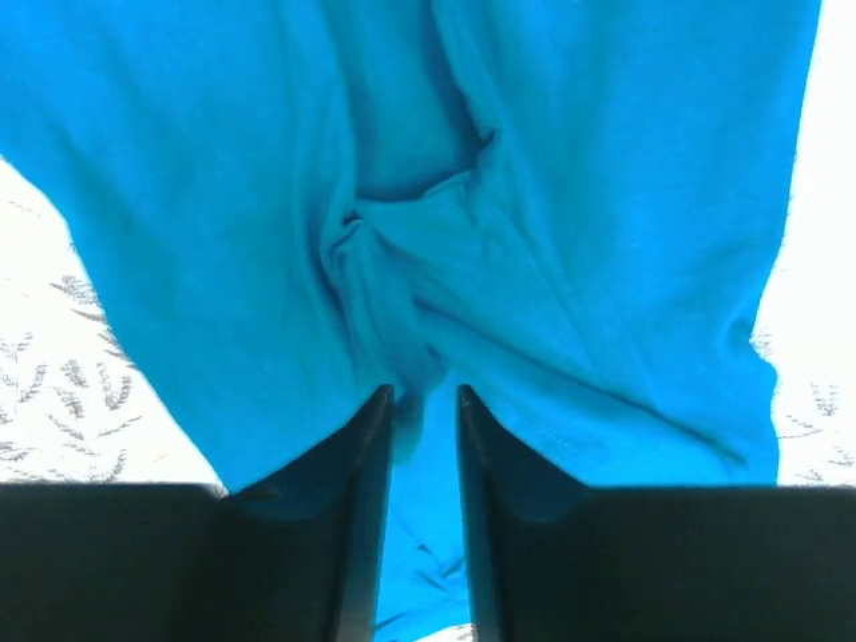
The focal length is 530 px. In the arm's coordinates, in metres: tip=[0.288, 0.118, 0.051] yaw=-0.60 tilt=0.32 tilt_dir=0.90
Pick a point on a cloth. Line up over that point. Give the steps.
Cloth: pixel (323, 199)
Where the gripper would land: (422, 339)
Offset right in the picture ~ -0.029 m
Offset up in the picture ~ 0.046 m
Picture right, in the arm's axes = (cos(yaw), sin(yaw)) = (cos(-0.60), sin(-0.60)) = (0.825, -0.565)
Picture up, in the arm's axes = (-sin(yaw), cos(yaw)) = (0.565, 0.825)
Move = offset right * picture right + offset up * picture up = -0.029 * (0.825, -0.565) + 0.046 * (0.565, 0.825) = (0.002, 0.054) m
New position = tip + move = (0.288, 0.118) + (0.002, 0.054) = (0.290, 0.172) m
Length of the move = sqrt(0.002**2 + 0.054**2) = 0.054 m
Already lined up (within 0.02 m)? 0.054 >= 0.02, so no
